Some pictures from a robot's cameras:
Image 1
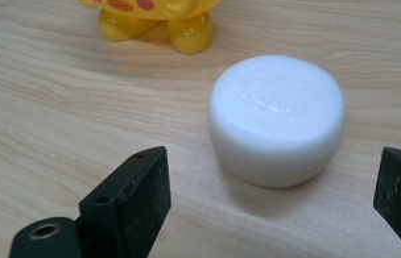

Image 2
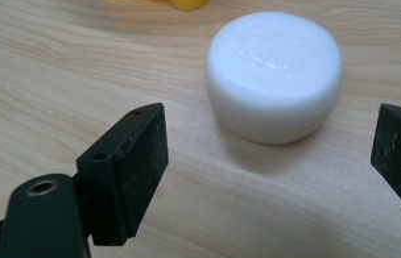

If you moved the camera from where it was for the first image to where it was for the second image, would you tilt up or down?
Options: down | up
down
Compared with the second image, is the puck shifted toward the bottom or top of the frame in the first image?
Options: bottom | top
bottom
